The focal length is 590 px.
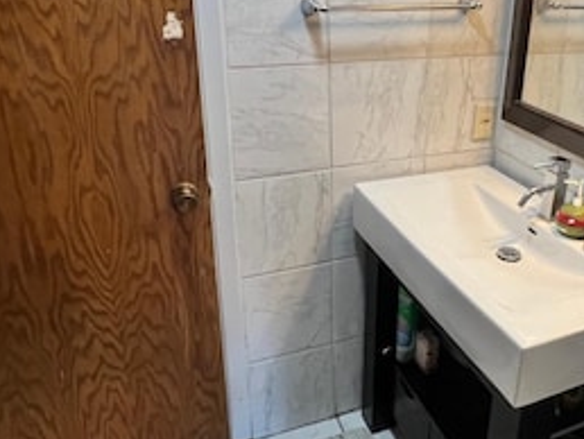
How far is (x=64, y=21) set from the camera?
1.36 meters

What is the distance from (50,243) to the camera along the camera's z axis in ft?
5.19

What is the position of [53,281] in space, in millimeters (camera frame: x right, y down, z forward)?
(-555, 140, 1625)

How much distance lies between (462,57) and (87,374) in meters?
1.33

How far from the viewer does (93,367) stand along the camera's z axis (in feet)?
5.75

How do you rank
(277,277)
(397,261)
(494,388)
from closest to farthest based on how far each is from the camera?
1. (494,388)
2. (397,261)
3. (277,277)

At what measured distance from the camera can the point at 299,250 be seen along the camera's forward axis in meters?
1.74

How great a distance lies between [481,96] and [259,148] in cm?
66

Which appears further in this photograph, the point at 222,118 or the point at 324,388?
the point at 324,388

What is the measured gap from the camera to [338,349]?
6.36 ft

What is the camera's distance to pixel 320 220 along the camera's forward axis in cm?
171

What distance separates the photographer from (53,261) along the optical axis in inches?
63.1

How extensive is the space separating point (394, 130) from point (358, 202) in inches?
9.1

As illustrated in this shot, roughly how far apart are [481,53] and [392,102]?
30cm

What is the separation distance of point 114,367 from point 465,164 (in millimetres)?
1136

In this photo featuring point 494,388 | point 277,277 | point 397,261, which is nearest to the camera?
point 494,388

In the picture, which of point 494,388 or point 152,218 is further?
point 152,218

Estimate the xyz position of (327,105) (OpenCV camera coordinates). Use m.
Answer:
(0.11, -0.31, 1.56)

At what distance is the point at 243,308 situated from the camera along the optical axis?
5.84 ft

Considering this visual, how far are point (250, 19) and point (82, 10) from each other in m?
0.35

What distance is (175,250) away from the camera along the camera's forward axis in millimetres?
1655

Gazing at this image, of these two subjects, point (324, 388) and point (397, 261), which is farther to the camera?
point (324, 388)

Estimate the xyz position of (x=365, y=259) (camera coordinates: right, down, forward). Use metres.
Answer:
(0.24, 0.11, 1.78)
